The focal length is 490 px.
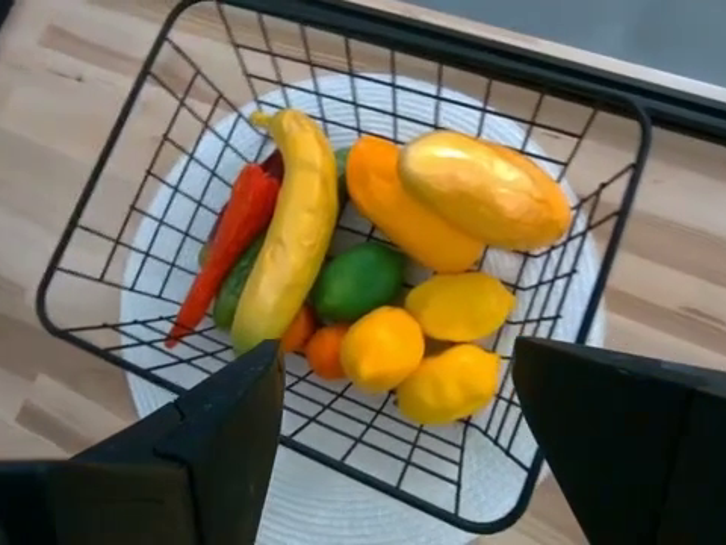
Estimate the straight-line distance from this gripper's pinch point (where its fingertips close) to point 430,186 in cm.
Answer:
17.5

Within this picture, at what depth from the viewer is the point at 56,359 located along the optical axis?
40.1 centimetres

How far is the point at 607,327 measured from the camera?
0.342 metres

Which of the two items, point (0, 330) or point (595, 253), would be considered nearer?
point (595, 253)

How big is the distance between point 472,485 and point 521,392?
0.866ft

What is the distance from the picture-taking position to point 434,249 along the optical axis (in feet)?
1.054

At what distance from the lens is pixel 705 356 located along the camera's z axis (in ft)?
1.082

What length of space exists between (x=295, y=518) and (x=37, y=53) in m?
0.487

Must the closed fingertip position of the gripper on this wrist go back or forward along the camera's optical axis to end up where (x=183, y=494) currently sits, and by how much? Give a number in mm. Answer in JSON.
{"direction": "back", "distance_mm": 53}

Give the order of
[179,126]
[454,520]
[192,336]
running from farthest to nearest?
[179,126] > [192,336] > [454,520]

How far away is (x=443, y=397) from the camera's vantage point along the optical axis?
0.300m

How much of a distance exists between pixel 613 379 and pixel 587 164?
0.333 metres

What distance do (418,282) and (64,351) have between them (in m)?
0.297

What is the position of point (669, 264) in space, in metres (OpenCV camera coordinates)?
(0.214, -0.006, 0.344)

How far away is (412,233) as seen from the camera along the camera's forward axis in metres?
0.322

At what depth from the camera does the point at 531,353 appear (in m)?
0.099

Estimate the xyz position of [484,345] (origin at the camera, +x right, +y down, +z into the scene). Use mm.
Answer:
(86, 52, 349)

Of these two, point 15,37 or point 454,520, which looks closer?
point 454,520

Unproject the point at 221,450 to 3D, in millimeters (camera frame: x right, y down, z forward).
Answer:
(-20, 25, 67)

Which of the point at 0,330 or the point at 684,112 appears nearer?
the point at 684,112

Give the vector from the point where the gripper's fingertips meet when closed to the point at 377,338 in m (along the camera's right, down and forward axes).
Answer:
(-0.001, 0.020, 0.179)

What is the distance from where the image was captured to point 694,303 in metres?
0.337

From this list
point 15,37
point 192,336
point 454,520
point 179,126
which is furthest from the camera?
point 15,37

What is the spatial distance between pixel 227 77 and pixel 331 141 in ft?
0.386

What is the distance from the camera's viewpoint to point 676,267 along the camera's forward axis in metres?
0.343

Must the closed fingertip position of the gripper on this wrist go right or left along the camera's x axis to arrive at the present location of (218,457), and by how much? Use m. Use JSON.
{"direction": "left", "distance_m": 0.029}

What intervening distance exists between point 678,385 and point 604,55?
38.6 cm
